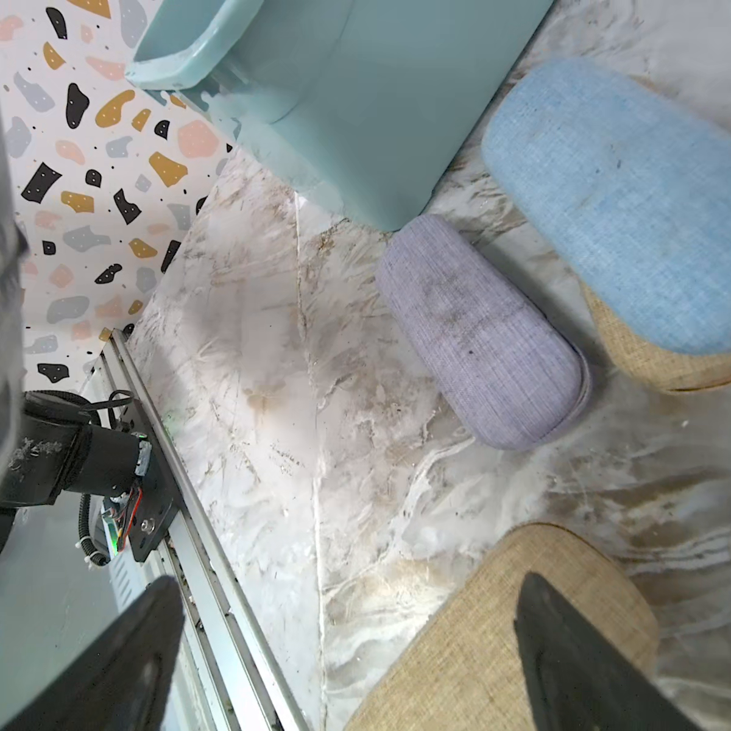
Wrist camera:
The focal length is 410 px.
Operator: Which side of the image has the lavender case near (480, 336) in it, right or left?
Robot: right
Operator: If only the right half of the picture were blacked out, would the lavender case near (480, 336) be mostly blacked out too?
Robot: yes
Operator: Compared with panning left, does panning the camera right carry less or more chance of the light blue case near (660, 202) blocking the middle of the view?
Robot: more
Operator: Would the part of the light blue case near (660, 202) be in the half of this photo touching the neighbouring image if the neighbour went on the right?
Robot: yes
